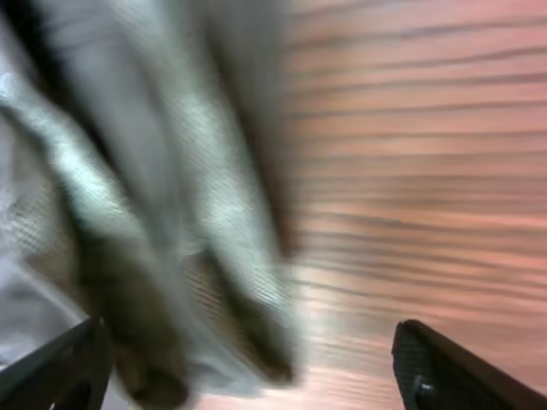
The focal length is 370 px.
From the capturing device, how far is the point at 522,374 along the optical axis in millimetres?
184

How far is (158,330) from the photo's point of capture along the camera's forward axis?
0.536ft

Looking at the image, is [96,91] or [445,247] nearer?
[96,91]

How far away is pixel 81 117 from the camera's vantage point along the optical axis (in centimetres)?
13.4

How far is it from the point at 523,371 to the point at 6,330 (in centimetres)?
25.0

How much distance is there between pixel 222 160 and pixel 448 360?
0.092 meters

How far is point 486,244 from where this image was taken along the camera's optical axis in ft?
0.518

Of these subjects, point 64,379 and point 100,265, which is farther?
point 100,265

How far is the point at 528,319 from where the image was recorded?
6.75 inches

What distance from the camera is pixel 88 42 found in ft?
0.408

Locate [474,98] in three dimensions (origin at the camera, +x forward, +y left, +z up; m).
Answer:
(0.136, -0.072, 0.038)

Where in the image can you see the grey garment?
[5, 205]

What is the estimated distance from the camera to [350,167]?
14.8cm

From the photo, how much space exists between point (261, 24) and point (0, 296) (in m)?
0.166

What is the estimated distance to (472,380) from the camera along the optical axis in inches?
2.56

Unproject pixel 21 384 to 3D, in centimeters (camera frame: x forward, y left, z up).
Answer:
(5.8, 4.2, -3.0)

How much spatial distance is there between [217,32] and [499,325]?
17.5 cm
